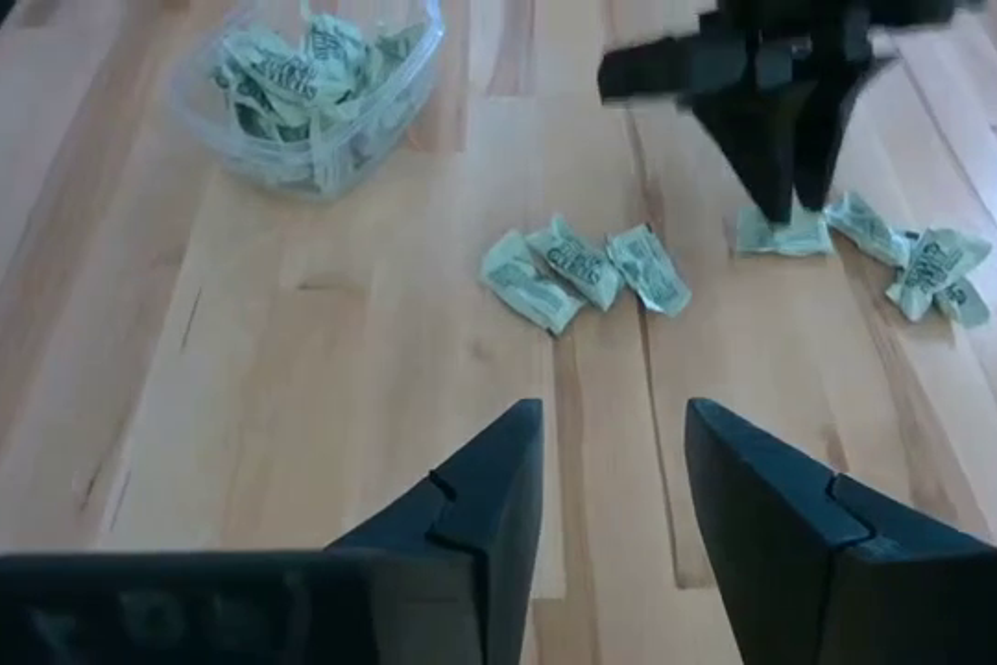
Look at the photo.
1. How far apart are the fingertips and the green-white paper packet @ (576, 259)? No need to be exact.
roughly 201 mm
